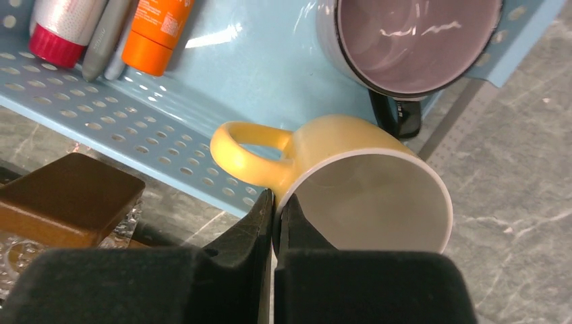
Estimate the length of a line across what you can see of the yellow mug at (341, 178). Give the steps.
Real span ≈ 11.8 cm
Edges: (243, 122), (447, 239)
Span in the image = √((447 - 243)² + (239 - 122)²) = 235 px
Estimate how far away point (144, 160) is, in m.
0.17
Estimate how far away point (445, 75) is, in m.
0.16
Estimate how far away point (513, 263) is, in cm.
32.0
